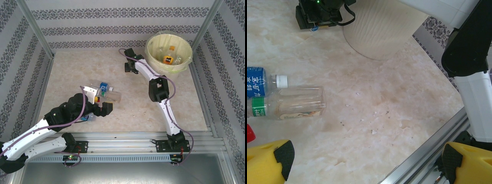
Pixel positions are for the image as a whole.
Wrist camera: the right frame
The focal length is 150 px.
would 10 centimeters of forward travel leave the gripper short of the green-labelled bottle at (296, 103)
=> yes
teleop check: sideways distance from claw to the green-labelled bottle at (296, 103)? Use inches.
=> I'd say 6.4 inches to the left.
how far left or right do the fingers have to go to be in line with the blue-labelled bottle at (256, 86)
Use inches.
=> About 8.3 inches to the left, I think.
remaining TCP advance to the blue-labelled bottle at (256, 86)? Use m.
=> Approx. 0.189 meters.
